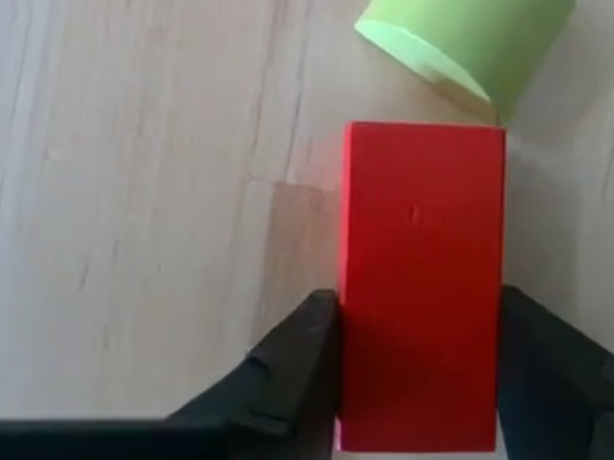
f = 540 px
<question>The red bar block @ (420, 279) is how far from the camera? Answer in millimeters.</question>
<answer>92 mm</answer>
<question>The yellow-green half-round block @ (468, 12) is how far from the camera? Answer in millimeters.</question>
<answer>96 mm</answer>
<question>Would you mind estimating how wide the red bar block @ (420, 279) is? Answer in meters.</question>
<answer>0.028 m</answer>
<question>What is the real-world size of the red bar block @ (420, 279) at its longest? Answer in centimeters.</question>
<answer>5.6 cm</answer>
